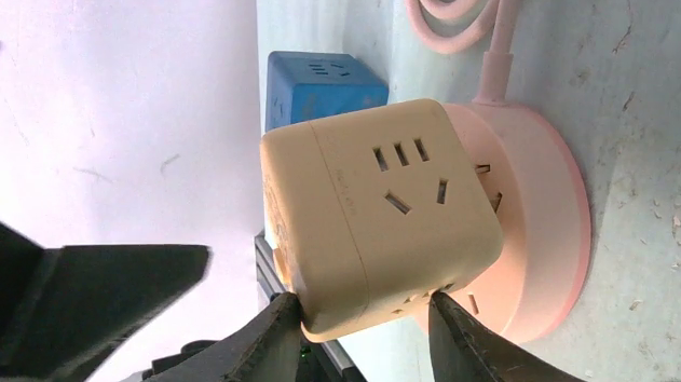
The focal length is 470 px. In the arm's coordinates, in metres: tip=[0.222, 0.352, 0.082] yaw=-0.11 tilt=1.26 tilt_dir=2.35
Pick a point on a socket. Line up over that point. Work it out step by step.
Socket: at (386, 229)
Where the gripper would land: (482, 286)
Offset right in the picture: about 0.021 m, ignoring height (the point only appears left of the landing spot because of the viewpoint)
Offset up in the picture: about 0.028 m
Picture right, in the arm's axes = (cos(yaw), sin(yaw)) = (cos(-0.11), sin(-0.11)) = (0.994, -0.110)
Picture up, in the arm's axes = (-sin(yaw), cos(yaw)) = (0.110, 0.994)
Move = offset right * picture right + offset up * picture up = 0.021 * (0.994, -0.110) + 0.028 * (0.110, 0.994) = (0.024, 0.026) m
Goal = tip + move = (0.222, 0.352) + (0.024, 0.026) = (0.246, 0.378) m
Distance to move = sqrt(0.024^2 + 0.026^2) = 0.035 m
Lined up before moving (within 0.02 m)? 0.035 >= 0.02, so no
